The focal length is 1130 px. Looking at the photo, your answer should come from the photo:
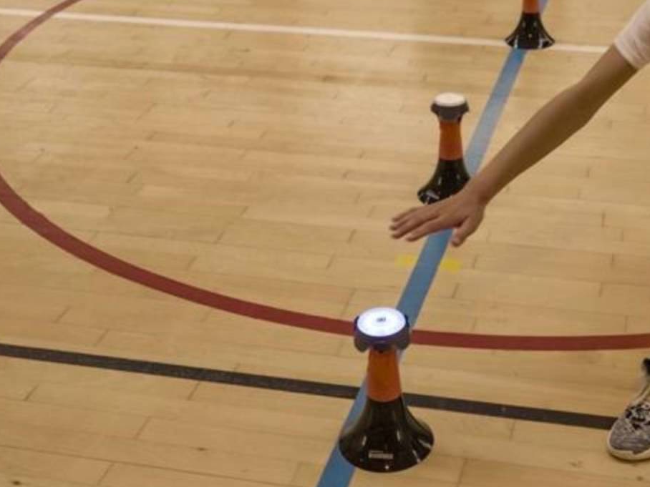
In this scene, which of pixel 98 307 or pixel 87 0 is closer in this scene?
pixel 98 307

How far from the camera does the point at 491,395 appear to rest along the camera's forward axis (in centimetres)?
286

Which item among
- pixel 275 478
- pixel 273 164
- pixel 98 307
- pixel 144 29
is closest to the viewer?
pixel 275 478

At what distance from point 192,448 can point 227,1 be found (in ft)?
11.3

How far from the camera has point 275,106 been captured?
456cm

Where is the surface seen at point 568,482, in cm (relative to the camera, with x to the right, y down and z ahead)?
(55, 54, 256)

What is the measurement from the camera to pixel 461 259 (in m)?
3.45

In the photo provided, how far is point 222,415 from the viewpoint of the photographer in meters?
2.87

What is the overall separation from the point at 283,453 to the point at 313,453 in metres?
0.07

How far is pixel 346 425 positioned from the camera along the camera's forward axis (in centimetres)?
279

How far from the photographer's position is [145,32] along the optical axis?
17.7 feet

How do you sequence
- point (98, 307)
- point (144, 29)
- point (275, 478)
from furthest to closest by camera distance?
point (144, 29) → point (98, 307) → point (275, 478)

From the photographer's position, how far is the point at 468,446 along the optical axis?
2.70 meters

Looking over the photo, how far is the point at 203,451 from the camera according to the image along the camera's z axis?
9.05ft

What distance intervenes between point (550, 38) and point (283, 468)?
115 inches

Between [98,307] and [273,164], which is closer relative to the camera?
[98,307]

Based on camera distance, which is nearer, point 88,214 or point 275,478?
point 275,478

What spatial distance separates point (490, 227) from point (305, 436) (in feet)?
3.72

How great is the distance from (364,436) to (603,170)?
1677 mm

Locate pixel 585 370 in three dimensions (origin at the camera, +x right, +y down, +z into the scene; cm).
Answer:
(68, 33, 291)

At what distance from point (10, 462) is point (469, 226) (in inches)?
49.5

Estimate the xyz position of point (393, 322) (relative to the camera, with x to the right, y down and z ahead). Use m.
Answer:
(0.15, 0.17, 2.48)

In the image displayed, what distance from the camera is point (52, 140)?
4360 millimetres
